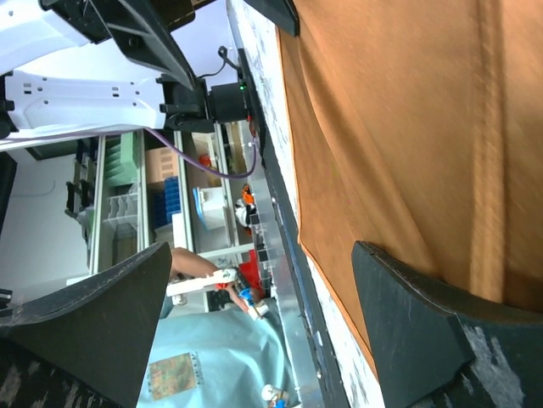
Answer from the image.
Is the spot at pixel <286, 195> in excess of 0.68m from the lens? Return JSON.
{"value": false}

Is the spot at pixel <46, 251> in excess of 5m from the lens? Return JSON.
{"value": false}

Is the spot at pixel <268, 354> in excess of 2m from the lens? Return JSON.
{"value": false}

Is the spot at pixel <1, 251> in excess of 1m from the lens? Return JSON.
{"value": true}

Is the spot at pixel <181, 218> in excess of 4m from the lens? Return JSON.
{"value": false}

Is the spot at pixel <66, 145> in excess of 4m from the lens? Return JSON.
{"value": false}

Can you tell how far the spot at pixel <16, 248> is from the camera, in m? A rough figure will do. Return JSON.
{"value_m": 2.6}

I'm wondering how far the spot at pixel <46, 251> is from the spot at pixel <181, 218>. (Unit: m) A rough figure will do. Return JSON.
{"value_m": 1.2}

